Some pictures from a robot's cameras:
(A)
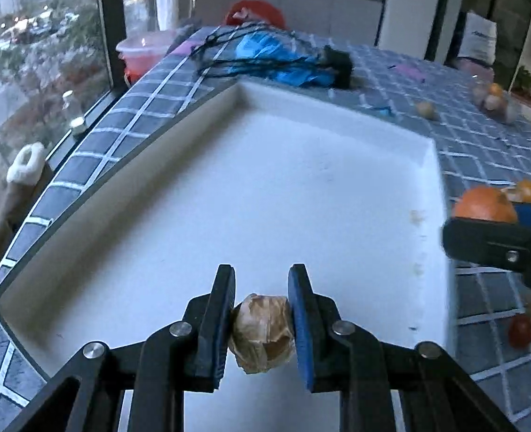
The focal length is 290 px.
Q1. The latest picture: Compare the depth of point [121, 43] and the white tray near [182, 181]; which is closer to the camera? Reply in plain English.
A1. The white tray near [182, 181], I think.

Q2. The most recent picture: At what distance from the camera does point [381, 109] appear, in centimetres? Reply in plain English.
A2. Estimated at 32.6 centimetres.

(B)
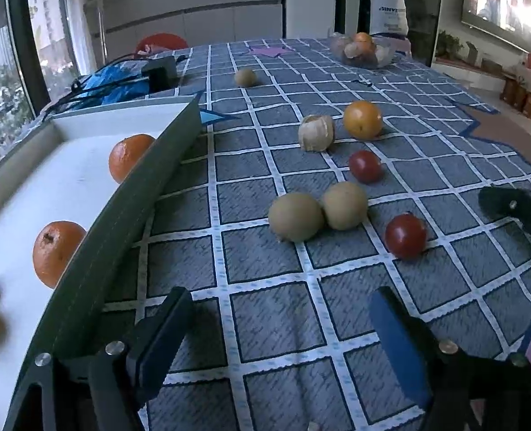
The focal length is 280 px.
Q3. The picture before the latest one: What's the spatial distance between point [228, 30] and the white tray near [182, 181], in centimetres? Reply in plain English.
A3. Best guess: 47.9 centimetres.

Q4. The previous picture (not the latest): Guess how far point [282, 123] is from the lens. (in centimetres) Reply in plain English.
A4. It's roughly 27.3 centimetres from the lens.

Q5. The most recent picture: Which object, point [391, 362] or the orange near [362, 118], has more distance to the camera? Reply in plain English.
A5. The orange near [362, 118] sits farther back.

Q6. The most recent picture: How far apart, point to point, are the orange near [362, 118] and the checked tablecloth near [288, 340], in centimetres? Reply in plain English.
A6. About 17.5 centimetres.

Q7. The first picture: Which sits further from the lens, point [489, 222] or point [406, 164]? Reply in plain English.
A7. It's point [406, 164].

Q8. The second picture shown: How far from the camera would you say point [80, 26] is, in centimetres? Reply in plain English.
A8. 102.1 centimetres.

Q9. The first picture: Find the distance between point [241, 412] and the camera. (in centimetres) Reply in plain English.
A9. 10.9 centimetres from the camera.

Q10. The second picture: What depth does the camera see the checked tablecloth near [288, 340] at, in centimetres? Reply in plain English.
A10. It's about 10.7 centimetres away.

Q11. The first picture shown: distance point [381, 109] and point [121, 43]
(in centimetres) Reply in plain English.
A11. That's roughly 111.0 centimetres.

